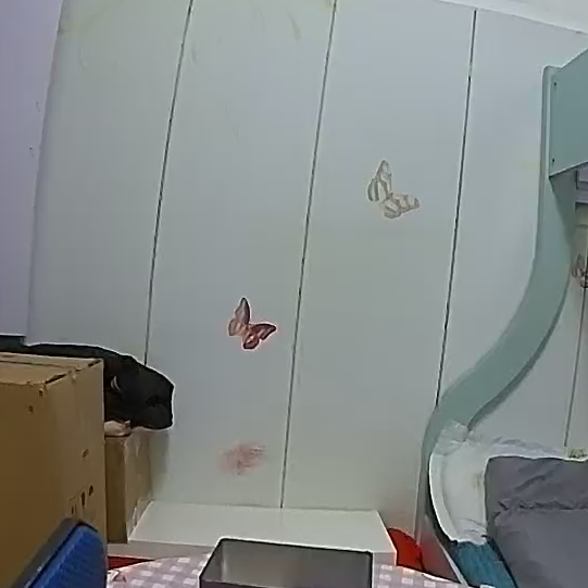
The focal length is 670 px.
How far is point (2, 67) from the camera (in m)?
1.51
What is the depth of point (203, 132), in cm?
167.6
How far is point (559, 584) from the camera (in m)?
1.12
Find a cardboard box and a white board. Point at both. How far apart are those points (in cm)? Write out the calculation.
Cardboard box: pixel (127, 454), depth ≈ 142.1 cm
White board: pixel (368, 346), depth ≈ 177.3 cm
Offset in the image plane ≈ 58.9 cm
Depth offset = 177.3 - 142.1 = 35.2 cm
Straight-line distance = sqrt(offset in the image plane^2 + depth offset^2) = sqrt(58.9^2 + 35.2^2) = 68.6 cm
